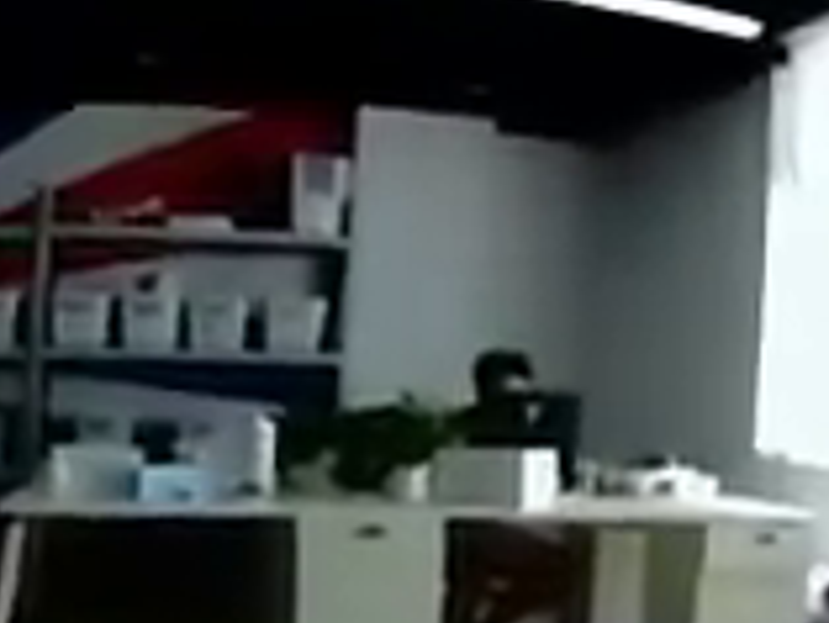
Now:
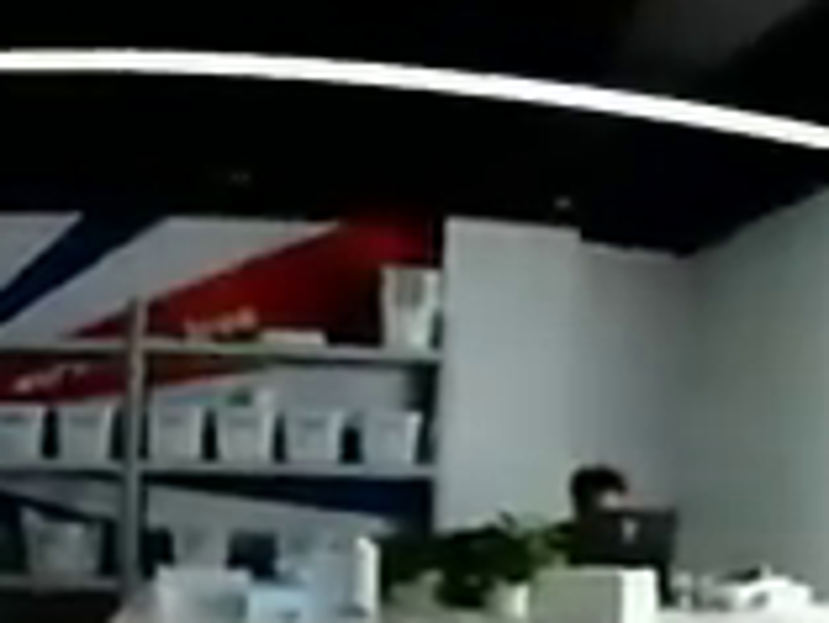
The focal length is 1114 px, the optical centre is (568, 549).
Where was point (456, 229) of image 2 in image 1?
[369, 117]
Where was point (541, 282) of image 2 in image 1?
[453, 170]
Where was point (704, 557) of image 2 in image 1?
[609, 445]
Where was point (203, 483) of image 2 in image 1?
[106, 370]
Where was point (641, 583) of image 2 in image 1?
[542, 464]
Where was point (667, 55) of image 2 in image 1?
out of view
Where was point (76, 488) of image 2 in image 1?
out of view
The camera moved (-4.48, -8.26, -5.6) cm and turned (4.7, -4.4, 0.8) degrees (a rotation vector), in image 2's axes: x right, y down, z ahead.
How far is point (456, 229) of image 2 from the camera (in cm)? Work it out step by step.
Match in image 1: (369, 117)
Lens distortion: too large to triangulate
Depth ≈ 496.1 cm
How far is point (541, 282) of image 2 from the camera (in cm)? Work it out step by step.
Match in image 1: (453, 170)
Lens distortion: too large to triangulate
Depth ≈ 508.6 cm
